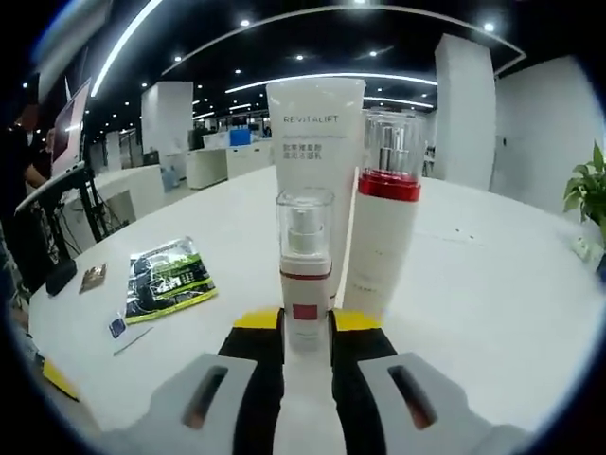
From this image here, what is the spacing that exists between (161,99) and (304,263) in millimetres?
4807

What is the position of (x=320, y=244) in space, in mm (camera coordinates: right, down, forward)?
(6, 10, 94)

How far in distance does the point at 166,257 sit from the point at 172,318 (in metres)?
0.121

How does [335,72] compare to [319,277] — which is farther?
[335,72]

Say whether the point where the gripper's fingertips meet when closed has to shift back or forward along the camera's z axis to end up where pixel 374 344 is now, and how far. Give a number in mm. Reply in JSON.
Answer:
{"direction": "back", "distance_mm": 55}

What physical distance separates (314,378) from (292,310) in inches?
2.58

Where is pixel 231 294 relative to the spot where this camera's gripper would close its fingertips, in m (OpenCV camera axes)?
(-0.091, 0.021, 0.064)

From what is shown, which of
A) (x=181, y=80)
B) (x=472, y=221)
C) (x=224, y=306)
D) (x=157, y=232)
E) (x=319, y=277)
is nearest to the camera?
(x=319, y=277)

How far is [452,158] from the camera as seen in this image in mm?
1826

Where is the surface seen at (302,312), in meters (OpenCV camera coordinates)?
(-0.003, 0.051, 0.106)

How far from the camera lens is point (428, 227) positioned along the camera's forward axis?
1.084 ft

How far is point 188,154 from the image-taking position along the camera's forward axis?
2.959 metres

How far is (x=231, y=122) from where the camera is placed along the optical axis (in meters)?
4.565

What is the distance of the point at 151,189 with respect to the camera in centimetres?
143.8

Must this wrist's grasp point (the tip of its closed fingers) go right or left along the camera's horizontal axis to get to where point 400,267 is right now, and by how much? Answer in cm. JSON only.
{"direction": "right", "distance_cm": 5.0}

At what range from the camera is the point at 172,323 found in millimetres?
144

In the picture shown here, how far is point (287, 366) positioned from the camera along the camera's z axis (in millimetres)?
122

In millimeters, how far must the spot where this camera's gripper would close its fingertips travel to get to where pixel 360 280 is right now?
30

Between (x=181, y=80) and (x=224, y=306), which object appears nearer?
(x=224, y=306)

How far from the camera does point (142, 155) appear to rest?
3004mm

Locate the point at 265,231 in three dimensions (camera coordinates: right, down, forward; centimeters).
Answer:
(-6.7, 1.6, 32.0)

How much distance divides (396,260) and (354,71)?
15.724ft

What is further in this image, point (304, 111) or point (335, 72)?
point (335, 72)

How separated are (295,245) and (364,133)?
0.239 ft

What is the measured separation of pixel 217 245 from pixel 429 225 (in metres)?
0.376

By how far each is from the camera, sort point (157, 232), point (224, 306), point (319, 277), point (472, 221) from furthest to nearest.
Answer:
1. point (472, 221)
2. point (157, 232)
3. point (224, 306)
4. point (319, 277)

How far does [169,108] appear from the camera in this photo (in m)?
3.024
